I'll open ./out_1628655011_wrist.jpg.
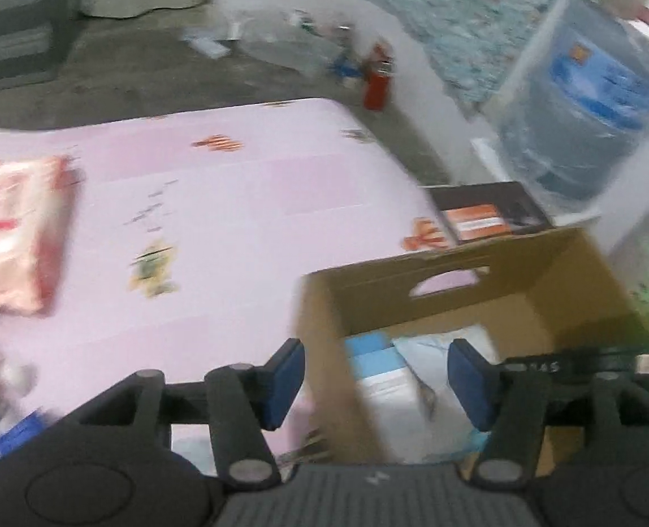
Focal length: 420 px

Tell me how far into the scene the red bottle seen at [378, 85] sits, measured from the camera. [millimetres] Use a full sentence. The estimated depth of the red bottle seen at [378, 85] from the camera is 1435 millimetres.
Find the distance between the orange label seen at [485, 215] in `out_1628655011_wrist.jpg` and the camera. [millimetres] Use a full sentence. The distance from the camera to the orange label seen at [485, 215] in `out_1628655011_wrist.jpg` comes out to 572 millimetres.
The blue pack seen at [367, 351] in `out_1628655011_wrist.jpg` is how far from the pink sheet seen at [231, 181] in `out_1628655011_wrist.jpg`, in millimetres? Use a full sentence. The Euclidean distance from the pink sheet seen at [231, 181] in `out_1628655011_wrist.jpg` to the blue pack seen at [367, 351] in `out_1628655011_wrist.jpg` measures 252 millimetres.
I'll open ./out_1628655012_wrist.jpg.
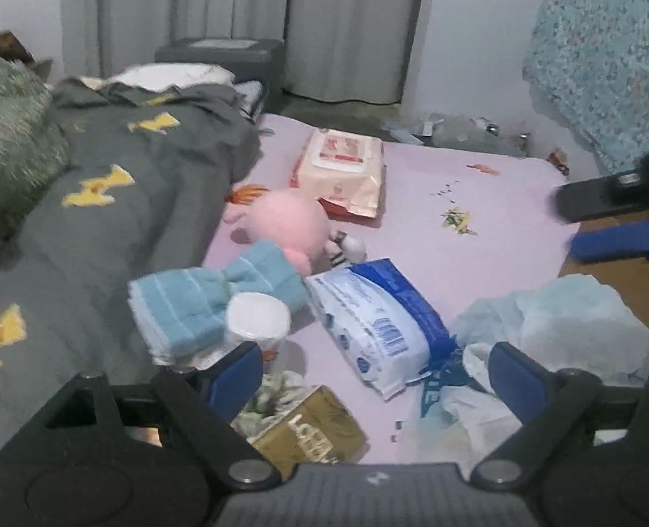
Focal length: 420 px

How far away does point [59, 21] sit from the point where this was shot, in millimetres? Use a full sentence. From where the picture was taken, point [59, 21] is about 1834 millimetres away.
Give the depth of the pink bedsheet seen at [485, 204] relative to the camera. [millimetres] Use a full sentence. Judging by eye, the pink bedsheet seen at [485, 204] is 584 millimetres from the camera.
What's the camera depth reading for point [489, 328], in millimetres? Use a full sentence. From where the picture was taken, point [489, 328] is about 309 millimetres away.
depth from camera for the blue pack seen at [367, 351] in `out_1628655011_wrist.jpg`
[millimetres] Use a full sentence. The distance from the camera to the blue pack seen at [367, 351] in `out_1628655011_wrist.jpg` is 351 millimetres.
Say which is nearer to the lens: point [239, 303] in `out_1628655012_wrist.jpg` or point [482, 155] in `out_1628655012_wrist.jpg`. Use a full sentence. Of the two, point [239, 303] in `out_1628655012_wrist.jpg` and point [482, 155] in `out_1628655012_wrist.jpg`, the one nearest the camera is point [239, 303] in `out_1628655012_wrist.jpg`.
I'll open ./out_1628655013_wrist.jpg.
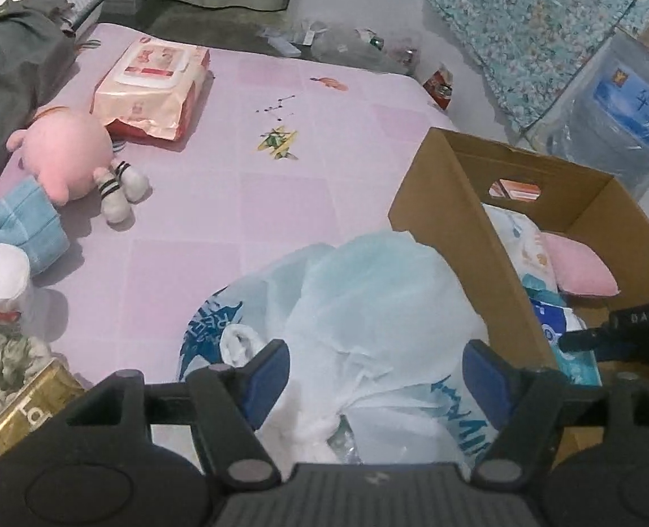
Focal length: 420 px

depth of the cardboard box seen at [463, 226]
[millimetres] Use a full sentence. The depth of the cardboard box seen at [463, 226] is 311 millimetres.
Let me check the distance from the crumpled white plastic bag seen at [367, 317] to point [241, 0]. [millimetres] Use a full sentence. The real-world distance between the crumpled white plastic bag seen at [367, 317] and point [241, 0] is approximately 2296 millimetres.
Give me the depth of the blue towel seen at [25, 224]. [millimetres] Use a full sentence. The distance between the lens and the blue towel seen at [25, 224] is 252 millimetres.
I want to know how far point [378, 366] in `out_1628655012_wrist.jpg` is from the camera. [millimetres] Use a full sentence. Along the camera's viewing axis, point [378, 366] in `out_1628655012_wrist.jpg` is 317 millimetres out.
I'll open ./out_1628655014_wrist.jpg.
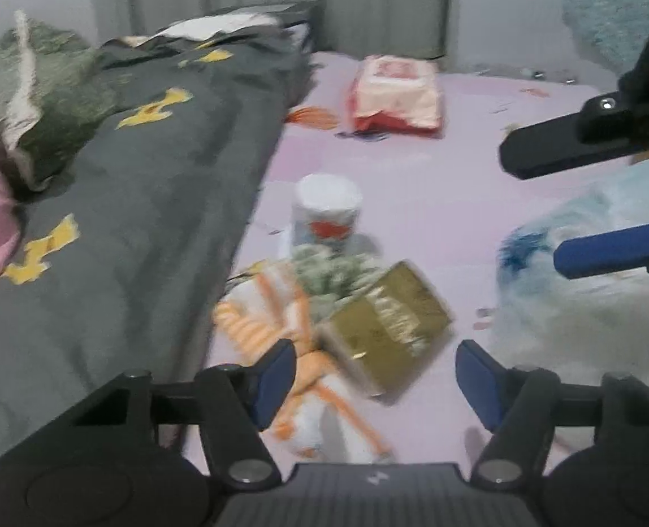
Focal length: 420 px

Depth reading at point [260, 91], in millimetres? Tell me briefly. From the lens, point [260, 91] is about 480 millimetres away.
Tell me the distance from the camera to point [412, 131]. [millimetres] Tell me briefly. The camera sees point [412, 131] at a depth of 485 millimetres.
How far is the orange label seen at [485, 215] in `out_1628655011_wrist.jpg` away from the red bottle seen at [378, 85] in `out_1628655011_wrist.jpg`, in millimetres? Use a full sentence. The estimated distance from the red bottle seen at [378, 85] in `out_1628655011_wrist.jpg` to the orange label seen at [485, 215] in `out_1628655011_wrist.jpg` is 1040 millimetres.
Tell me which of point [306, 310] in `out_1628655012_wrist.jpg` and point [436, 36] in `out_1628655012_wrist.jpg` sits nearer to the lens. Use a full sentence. Of the two, point [306, 310] in `out_1628655012_wrist.jpg` and point [436, 36] in `out_1628655012_wrist.jpg`, the one nearest the camera is point [306, 310] in `out_1628655012_wrist.jpg`.
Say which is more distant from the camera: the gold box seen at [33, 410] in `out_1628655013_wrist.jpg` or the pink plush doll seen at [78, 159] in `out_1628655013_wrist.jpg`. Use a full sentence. Comparing the pink plush doll seen at [78, 159] in `out_1628655013_wrist.jpg` and the gold box seen at [33, 410] in `out_1628655013_wrist.jpg`, the more distant object is the pink plush doll.
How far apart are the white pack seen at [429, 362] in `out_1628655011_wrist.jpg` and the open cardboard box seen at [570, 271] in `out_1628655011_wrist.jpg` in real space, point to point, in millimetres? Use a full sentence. Going straight from the white pack seen at [429, 362] in `out_1628655011_wrist.jpg` to the open cardboard box seen at [570, 271] in `out_1628655011_wrist.jpg` covers 181 millimetres.
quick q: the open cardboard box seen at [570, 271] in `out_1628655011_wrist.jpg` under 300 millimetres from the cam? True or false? false
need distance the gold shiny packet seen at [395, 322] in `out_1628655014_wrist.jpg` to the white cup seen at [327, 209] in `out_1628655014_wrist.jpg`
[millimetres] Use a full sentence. The straight-line distance between the gold shiny packet seen at [395, 322] in `out_1628655014_wrist.jpg` and the white cup seen at [327, 209] in `out_1628655014_wrist.jpg` is 88 millimetres.
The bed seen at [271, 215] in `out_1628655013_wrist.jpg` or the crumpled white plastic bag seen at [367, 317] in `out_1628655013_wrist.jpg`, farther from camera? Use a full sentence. Of the bed seen at [271, 215] in `out_1628655013_wrist.jpg` and the crumpled white plastic bag seen at [367, 317] in `out_1628655013_wrist.jpg`, the one sitting further away is the bed.
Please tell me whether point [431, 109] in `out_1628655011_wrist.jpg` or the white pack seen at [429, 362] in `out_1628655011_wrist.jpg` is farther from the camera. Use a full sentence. Looking at point [431, 109] in `out_1628655011_wrist.jpg` and the white pack seen at [429, 362] in `out_1628655011_wrist.jpg`, the one further back is point [431, 109] in `out_1628655011_wrist.jpg`.
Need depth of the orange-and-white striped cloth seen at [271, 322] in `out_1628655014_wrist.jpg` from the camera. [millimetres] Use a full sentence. The orange-and-white striped cloth seen at [271, 322] in `out_1628655014_wrist.jpg` is at a depth of 229 millimetres.
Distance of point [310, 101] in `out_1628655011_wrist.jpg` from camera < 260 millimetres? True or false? false
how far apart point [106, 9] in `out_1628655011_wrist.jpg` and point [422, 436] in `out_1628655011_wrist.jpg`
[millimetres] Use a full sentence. distance from point [106, 9] in `out_1628655011_wrist.jpg` to point [422, 436] in `out_1628655011_wrist.jpg` is roughly 2281 millimetres
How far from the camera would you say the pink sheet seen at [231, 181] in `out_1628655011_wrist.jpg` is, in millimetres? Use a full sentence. The camera sees the pink sheet seen at [231, 181] in `out_1628655011_wrist.jpg` at a depth of 474 millimetres.
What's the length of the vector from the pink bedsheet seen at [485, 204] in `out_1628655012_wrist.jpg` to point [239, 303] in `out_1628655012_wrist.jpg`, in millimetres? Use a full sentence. Measured point to point, the pink bedsheet seen at [485, 204] in `out_1628655012_wrist.jpg` and point [239, 303] in `out_1628655012_wrist.jpg` are 424 millimetres apart.
